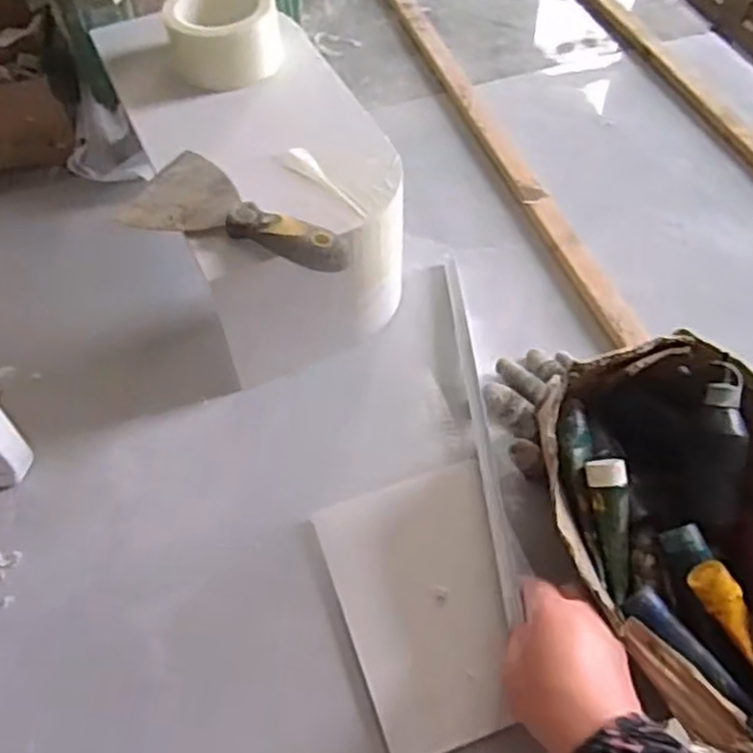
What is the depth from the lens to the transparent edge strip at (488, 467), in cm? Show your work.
Opposite edges: (454, 263), (519, 621)
Actual size across the line of sight: about 32.1 cm
Apparent size = sqrt((519 - 454)^2 + (621 - 263)^2) = 364 px
Focal length: about 750 px
Distance from the camera = focal length * actual size / apparent size = 750 * 32.1 / 364 = 66.1 cm
